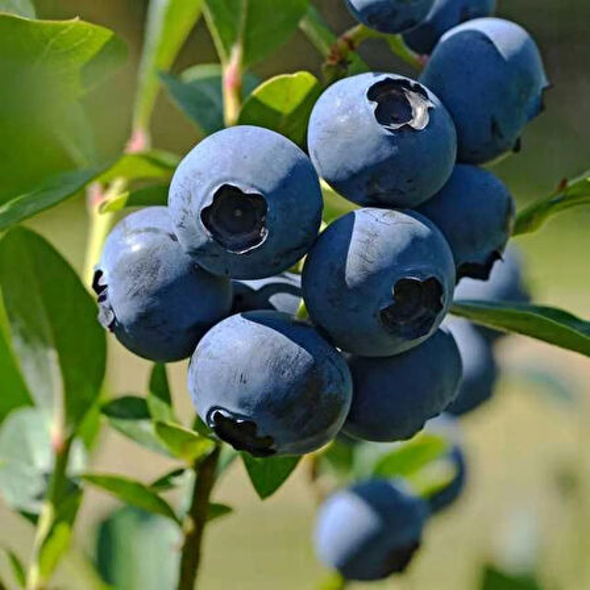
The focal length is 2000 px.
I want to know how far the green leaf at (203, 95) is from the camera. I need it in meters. Roughly 0.242 m.
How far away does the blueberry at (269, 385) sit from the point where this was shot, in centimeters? About 19.5 cm.
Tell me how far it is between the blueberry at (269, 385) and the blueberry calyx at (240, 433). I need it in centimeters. Roughly 0.6 cm in a straight line.
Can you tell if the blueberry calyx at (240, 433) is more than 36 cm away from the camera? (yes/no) No.
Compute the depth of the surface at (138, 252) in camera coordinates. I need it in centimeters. It's 20.0 cm away.
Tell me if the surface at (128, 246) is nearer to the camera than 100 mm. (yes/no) No.
